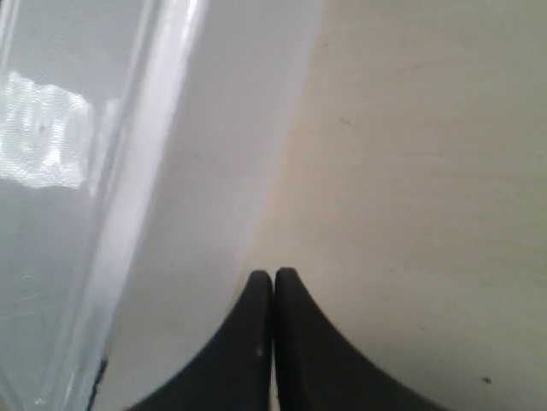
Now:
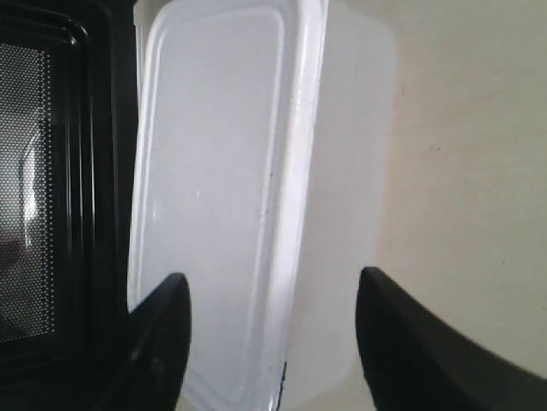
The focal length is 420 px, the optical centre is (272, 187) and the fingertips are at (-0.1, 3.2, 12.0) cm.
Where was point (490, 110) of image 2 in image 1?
[420, 83]
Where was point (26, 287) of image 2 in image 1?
out of view
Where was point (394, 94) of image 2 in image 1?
[314, 47]
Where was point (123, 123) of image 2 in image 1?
out of view
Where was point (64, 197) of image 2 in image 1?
out of view
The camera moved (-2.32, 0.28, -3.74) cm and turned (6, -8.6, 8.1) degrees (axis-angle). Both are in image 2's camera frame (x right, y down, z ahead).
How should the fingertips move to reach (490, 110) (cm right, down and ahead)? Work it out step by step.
In image 1: (420, 83)
Lens distortion: small, but the shift is too small to rely on once the turn is undone
Depth by eye ~ 16.1 cm
Right of the camera = (x - centre x) * depth / focal length = (490 - 272) * 16.1 / 420 = 8.4 cm
Down from the camera = (y - centre y) * depth / focal length = (110 - 187) * 16.1 / 420 = -3.0 cm
From the fingertips = (right, down, depth) - fingertips = (8.4, -3.0, 16.1) - (-0.1, 3.2, 12.0) = (8.5, -6.2, 4.1) cm
Between the fingers? no
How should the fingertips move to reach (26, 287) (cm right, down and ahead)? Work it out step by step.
In image 1: out of view, so can't triangulate
Depth by eye ~ 31.5 cm
Right of the camera ~ -18.1 cm
Down from the camera ~ 7.4 cm
From the fingertips = (right, down, depth) - fingertips = (-18.1, 7.4, 31.5) - (-0.1, 3.2, 12.0) = (-18.0, 4.2, 19.5) cm
Between the fingers? no
